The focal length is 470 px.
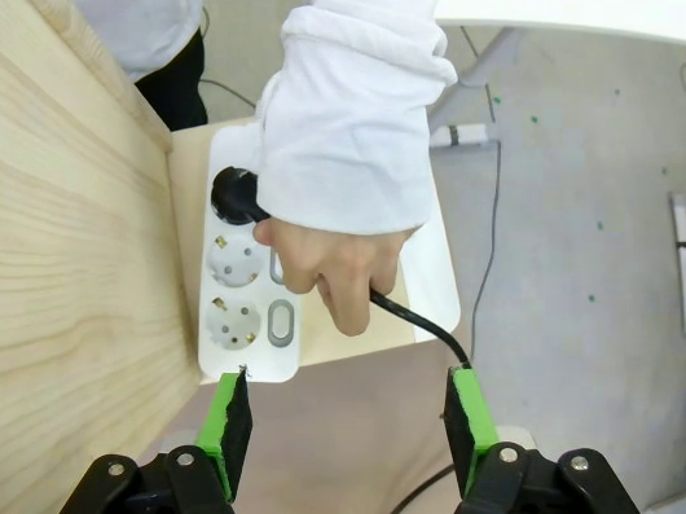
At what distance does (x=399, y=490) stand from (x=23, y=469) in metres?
0.368

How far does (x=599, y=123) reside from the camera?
1471 mm

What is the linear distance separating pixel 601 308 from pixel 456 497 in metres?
1.258

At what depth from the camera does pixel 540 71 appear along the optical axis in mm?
1461

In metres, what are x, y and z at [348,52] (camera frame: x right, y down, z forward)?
(0.003, -0.092, 0.198)

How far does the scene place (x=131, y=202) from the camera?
9.60 inches

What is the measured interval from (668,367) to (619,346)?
282 millimetres

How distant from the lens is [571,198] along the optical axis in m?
1.428

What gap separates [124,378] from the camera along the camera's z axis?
191 mm

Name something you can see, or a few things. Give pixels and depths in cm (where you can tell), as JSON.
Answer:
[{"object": "strip", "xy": [245, 290], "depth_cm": 30.7}, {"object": "cord", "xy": [420, 323]}, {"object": "plug", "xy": [232, 194]}]

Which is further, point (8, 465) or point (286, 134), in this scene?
point (286, 134)

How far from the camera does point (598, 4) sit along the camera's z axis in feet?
1.564

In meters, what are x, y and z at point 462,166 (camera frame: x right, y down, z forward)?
(0.367, -0.278, 1.393)

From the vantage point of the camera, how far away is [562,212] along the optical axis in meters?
1.419

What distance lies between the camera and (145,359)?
22.6 centimetres

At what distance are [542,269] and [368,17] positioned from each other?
53.47 inches

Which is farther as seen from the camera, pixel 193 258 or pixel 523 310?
pixel 523 310

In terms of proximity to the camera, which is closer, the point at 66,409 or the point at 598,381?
the point at 66,409
